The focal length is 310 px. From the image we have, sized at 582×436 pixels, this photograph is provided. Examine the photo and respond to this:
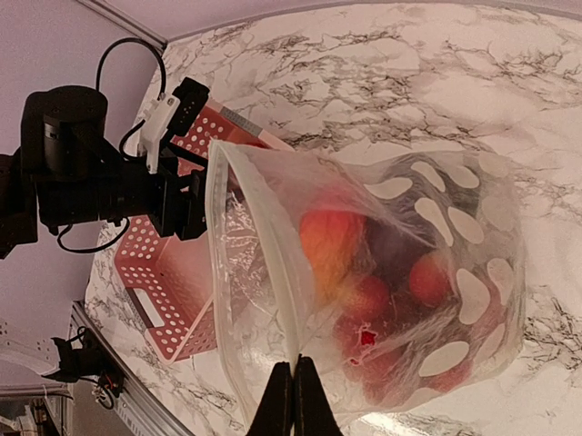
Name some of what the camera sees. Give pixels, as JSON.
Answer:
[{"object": "zipper", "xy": [278, 259]}]

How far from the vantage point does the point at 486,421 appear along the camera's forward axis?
21.3 centimetres

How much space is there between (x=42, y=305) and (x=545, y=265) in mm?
980

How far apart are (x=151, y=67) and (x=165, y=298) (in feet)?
2.06

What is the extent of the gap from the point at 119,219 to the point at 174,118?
0.357 ft

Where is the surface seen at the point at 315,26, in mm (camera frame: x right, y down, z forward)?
(48, -290, 421)

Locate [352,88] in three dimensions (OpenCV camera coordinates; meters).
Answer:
(0.086, -0.160, 0.367)

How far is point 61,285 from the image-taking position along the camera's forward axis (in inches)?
26.12

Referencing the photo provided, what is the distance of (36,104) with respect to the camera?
0.554ft

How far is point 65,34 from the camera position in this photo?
0.53 m

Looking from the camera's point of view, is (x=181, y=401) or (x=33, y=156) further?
(x=181, y=401)

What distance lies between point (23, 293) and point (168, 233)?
0.64 meters

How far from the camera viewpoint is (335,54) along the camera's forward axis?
0.39 metres

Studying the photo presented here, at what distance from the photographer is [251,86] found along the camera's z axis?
465 mm

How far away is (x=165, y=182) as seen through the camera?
26.2 centimetres

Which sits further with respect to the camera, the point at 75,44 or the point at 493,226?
the point at 75,44

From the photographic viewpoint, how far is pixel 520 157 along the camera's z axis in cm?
24.7

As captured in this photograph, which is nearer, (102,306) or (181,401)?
(181,401)
